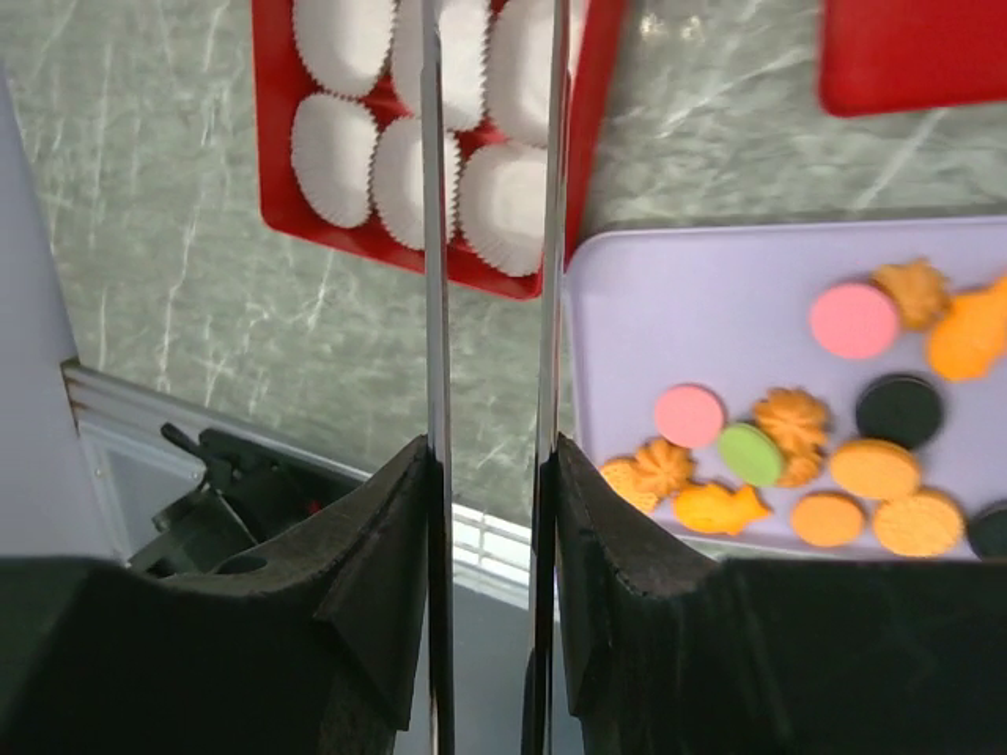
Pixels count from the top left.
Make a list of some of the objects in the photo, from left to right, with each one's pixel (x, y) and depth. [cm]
1. red tray: [282, 81], 38.4 cm
2. white scalloped cup: [334, 139], 40.1 cm
3. white scalloped cup: [343, 44], 39.4 cm
4. white scalloped cup: [397, 180], 40.3 cm
5. white scalloped cup: [464, 24], 36.2 cm
6. white scalloped cup: [502, 187], 39.6 cm
7. orange round disc: [620, 474], 43.8 cm
8. orange flower-shaped piece: [664, 467], 41.6 cm
9. pink round disc: [688, 416], 40.7 cm
10. light purple tray: [724, 310], 37.7 cm
11. green round disc: [746, 450], 38.7 cm
12. orange flower-shaped piece: [795, 420], 37.1 cm
13. orange round disc: [820, 519], 40.0 cm
14. pink round disc: [850, 320], 34.2 cm
15. orange round disc: [877, 469], 36.1 cm
16. red tray: [880, 55], 29.9 cm
17. black round disc: [902, 409], 34.8 cm
18. orange flower-shaped piece: [918, 290], 32.7 cm
19. orange round disc: [925, 522], 37.1 cm

